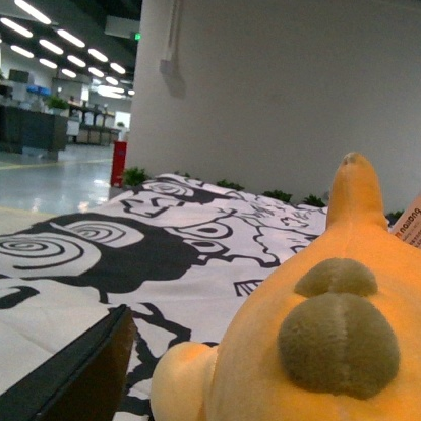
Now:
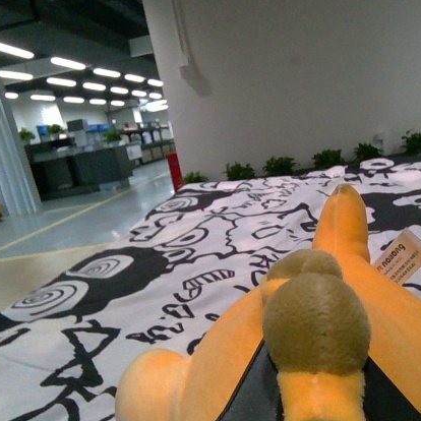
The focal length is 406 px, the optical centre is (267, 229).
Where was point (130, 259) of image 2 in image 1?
[139, 234]
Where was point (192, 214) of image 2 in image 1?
[194, 205]
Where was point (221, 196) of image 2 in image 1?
[218, 197]
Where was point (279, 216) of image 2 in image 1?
[307, 237]
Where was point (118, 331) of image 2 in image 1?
[188, 332]
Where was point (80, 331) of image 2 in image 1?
[135, 317]
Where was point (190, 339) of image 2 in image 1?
hidden
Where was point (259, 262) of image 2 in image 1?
hidden
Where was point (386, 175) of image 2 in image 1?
hidden
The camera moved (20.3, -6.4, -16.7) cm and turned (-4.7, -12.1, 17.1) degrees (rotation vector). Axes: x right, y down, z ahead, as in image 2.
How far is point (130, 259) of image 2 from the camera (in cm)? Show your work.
Match in image 1: (139, 234)
Lens distortion: small
Corrected for the turn = (139, 234) rotated by (4.7, 12.1, -17.1) degrees = (229, 225)
Disparity in x = 229 - 130 = 99 px
Pixels from centre = 229 - 267 = -38 px
Depth = (focal length × move right - pixels from centre × move ahead) / disparity = (406 × 20.3 - (-38) × (-16.7)) / 99 = (8241.8 - 634.6) / 99 = 7607.2 / 99 = 76.8 cm
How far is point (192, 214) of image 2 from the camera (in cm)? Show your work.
Match in image 1: (194, 205)
Lens distortion: small
Corrected for the turn = (194, 205) rotated by (4.7, 12.1, -17.1) degrees = (270, 182)
Disparity in x = 270 - 192 = 78 px
Pixels from centre = 270 - 267 = 3 px
Depth = (focal length × move right - pixels from centre × move ahead) / disparity = (406 × 20.3 - 3 × (-16.7)) / 78 = (8241.8 - (-50.1)) / 78 = 8291.9 / 78 = 106.3 cm
